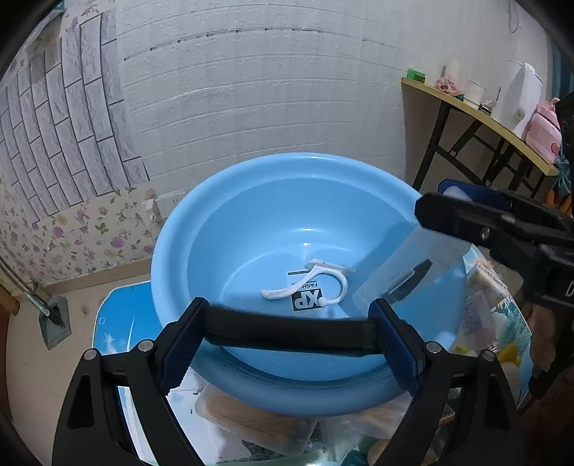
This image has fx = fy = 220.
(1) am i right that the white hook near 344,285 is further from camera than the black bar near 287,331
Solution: Yes.
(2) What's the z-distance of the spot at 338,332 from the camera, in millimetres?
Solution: Approximately 86 millimetres.
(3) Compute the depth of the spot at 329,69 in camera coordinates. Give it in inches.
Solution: Approximately 19.7 inches.
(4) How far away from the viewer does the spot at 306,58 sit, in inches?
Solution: Approximately 18.2 inches.
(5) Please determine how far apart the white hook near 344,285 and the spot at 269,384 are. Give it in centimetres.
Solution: Approximately 15.4 centimetres.
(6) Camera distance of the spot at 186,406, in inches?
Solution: Approximately 5.6 inches.
